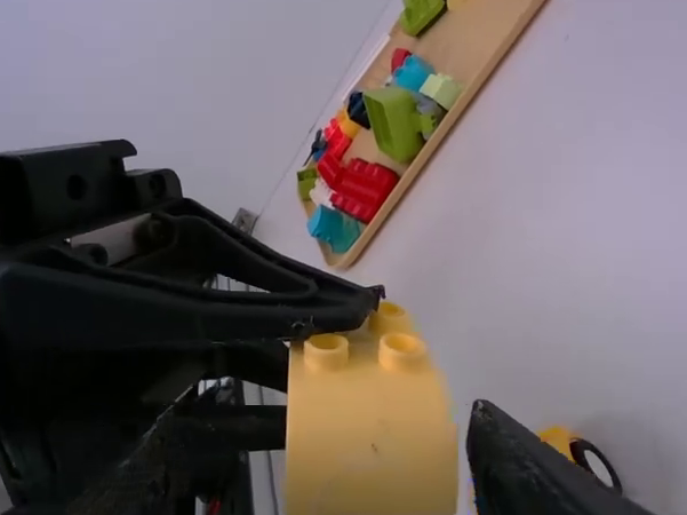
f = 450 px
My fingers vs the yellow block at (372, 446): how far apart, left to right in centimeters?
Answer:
Right by 0.8 centimetres
